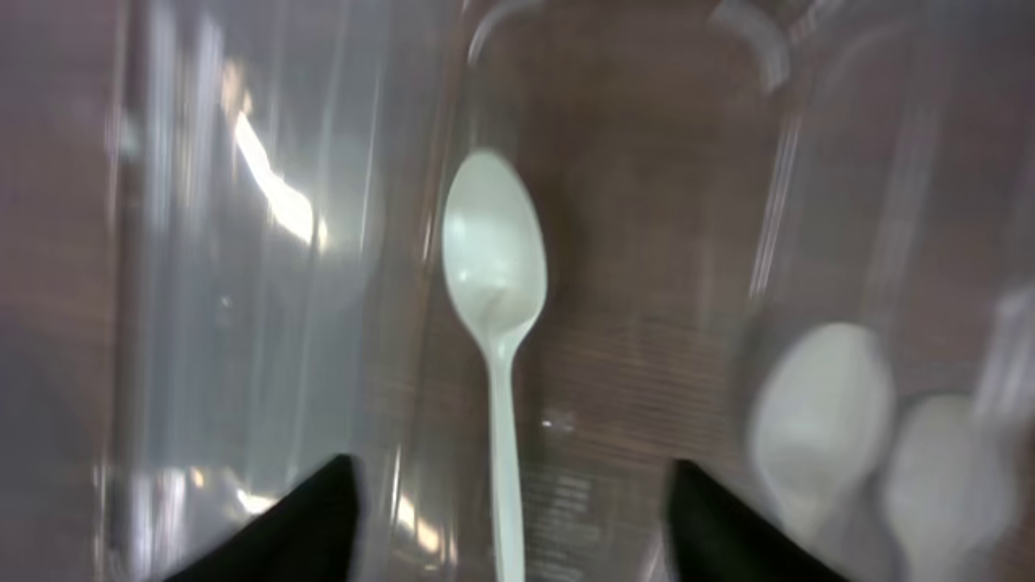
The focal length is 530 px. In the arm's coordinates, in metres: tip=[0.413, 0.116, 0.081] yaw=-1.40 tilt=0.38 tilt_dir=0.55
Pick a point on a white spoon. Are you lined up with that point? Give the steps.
White spoon: at (820, 419)
Spot straight below the gripper: (551, 370)
Offset right in the image ≈ 0.088 m
Offset up in the image ≈ -0.012 m
Image right, in the arm's axes = (cos(yaw), sin(yaw)) = (cos(-1.40), sin(-1.40)) = (0.170, -0.985)
Image up, in the arm's axes = (-sin(yaw), cos(yaw)) = (0.985, 0.170)
Move = offset right · image right + offset up · image up = 0.088 · (0.170, -0.985) + (-0.012) · (0.985, 0.170) = (0.003, -0.089) m
New position = tip + move = (0.413, 0.116) + (0.003, -0.089) = (0.416, 0.027) m
Length of the move = √(0.003² + (-0.089)²) = 0.089 m
Lined up (within 0.02 m)? 0.089 ≥ 0.02, so no
